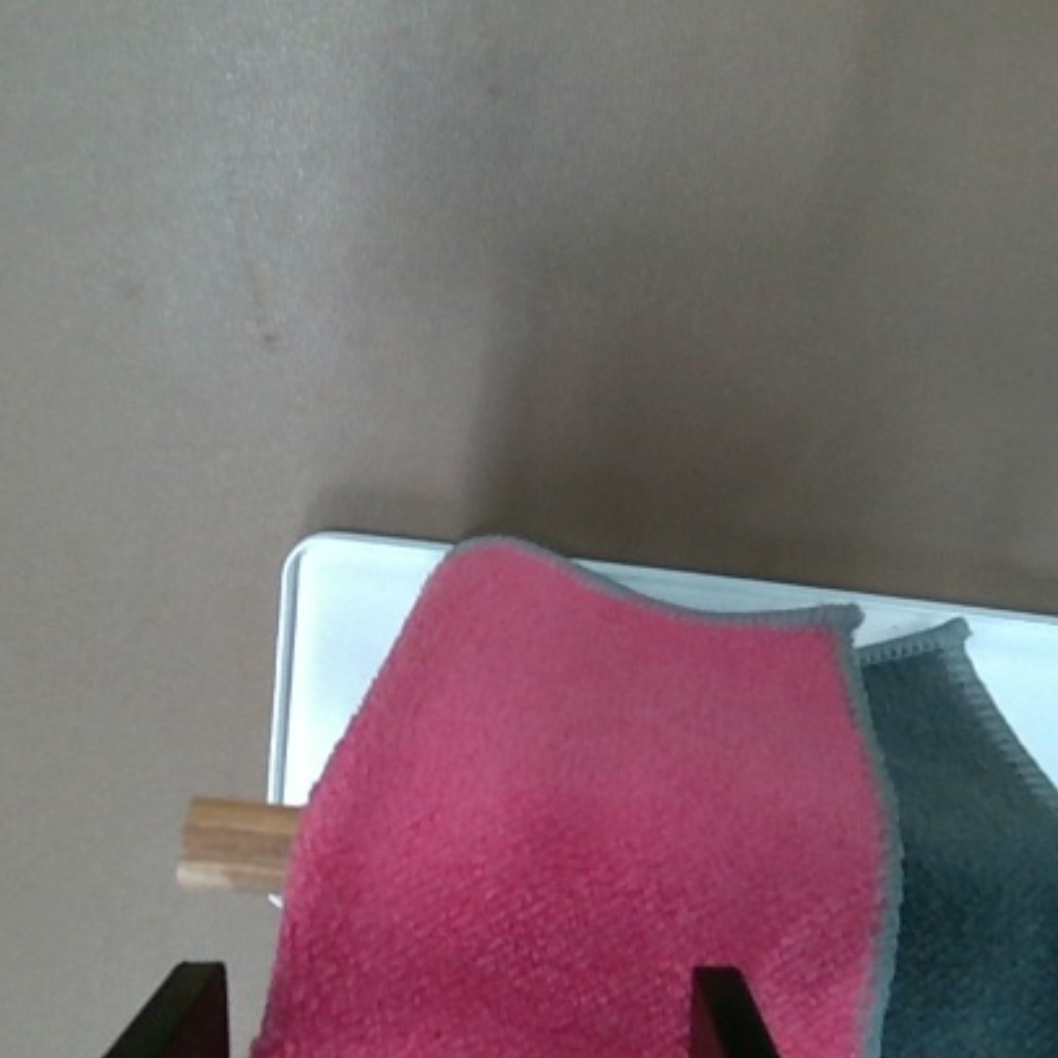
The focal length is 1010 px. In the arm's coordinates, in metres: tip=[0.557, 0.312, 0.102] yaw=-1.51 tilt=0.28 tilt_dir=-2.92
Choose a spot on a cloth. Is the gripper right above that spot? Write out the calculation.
Cloth: pixel (595, 790)
Where the gripper would land: (460, 1002)
Gap right in the image ≈ 0.025 m
Gap up in the image ≈ 0.028 m
Image right, in the arm's axes = (cos(yaw), sin(yaw)) = (cos(-1.51), sin(-1.51)) = (0.061, -0.998)
Image up, in the arm's axes = (-sin(yaw), cos(yaw)) = (0.998, 0.061)
Move = gap right × image right + gap up × image up = 0.025 × (0.061, -0.998) + 0.028 × (0.998, 0.061) = (0.029, -0.023) m
Goal = tip + move = (0.557, 0.312) + (0.029, -0.023) = (0.586, 0.289) m
Distance to move = √(0.029² + (-0.023)²) = 0.037 m
Lined up (within 0.02 m)? 0.037 ≥ 0.02, so no
